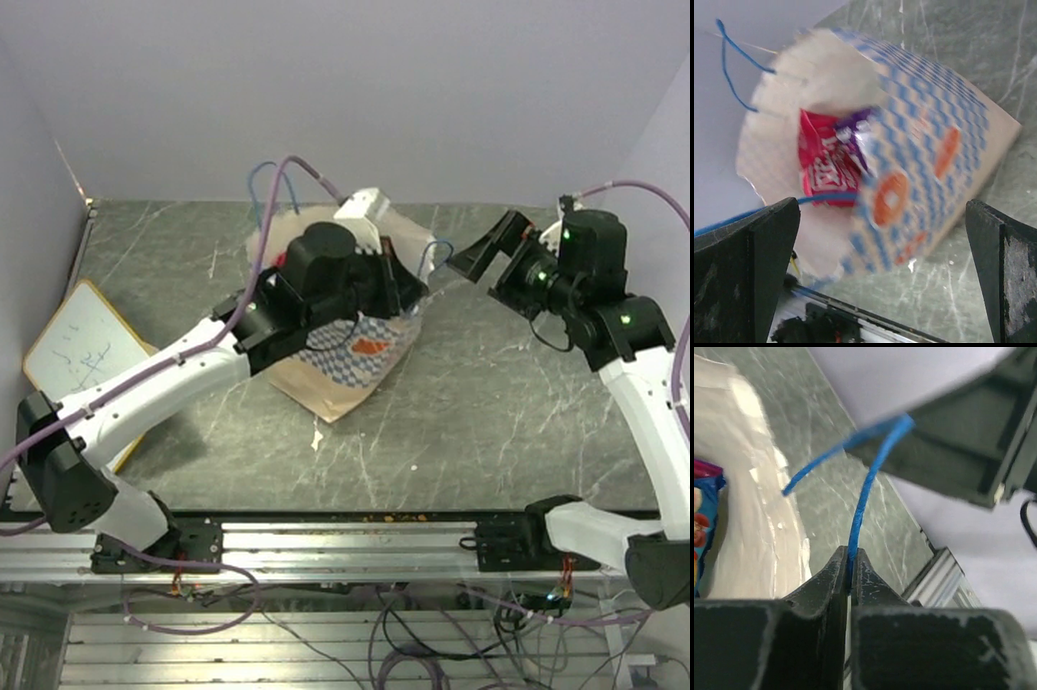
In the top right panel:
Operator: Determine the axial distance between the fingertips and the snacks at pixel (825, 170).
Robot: The gripper's remaining advance to be level with the snacks at pixel (825, 170) is 14.9 cm.
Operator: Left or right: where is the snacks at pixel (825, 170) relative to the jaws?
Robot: To bring the tool in line with the snacks at pixel (825, 170), nudge it left.
